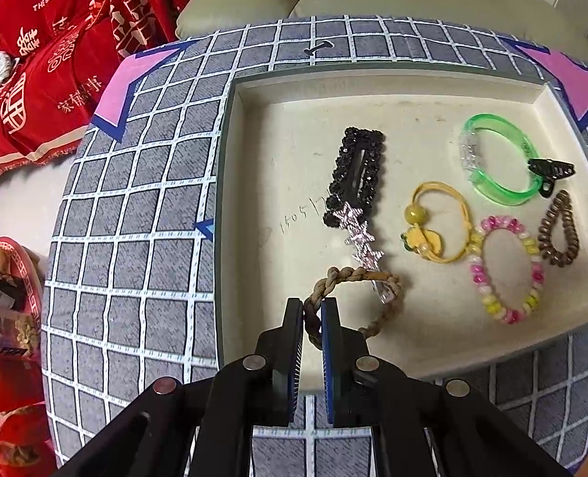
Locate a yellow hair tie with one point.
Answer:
(440,231)

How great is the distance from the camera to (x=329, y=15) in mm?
272

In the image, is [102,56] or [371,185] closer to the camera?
[371,185]

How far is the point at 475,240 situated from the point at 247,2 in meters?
0.581

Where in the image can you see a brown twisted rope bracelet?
(357, 275)

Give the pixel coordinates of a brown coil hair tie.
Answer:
(557, 231)

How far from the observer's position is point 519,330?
143 mm

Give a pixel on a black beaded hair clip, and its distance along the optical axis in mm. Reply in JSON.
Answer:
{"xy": [357, 174], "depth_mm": 183}

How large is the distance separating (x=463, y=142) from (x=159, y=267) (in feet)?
0.793

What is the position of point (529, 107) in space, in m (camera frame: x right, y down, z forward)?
(0.234, -0.132, 0.196)

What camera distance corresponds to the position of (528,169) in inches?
6.90

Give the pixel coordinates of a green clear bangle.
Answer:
(498, 160)

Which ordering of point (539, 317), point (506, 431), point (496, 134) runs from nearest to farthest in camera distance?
point (506, 431)
point (539, 317)
point (496, 134)

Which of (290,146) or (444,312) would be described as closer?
(444,312)

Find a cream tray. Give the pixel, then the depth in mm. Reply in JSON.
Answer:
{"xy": [263, 174], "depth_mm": 202}

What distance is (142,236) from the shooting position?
204 millimetres

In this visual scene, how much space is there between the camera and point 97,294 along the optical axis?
196 mm

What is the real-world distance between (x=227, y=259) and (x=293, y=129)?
0.371 ft

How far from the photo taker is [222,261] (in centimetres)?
15.9

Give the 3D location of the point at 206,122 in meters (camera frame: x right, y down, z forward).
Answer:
(-0.077, -0.100, 0.231)

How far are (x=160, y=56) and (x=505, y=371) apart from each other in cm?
46.9

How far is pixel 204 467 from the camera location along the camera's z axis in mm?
41

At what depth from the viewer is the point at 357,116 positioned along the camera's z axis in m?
0.208
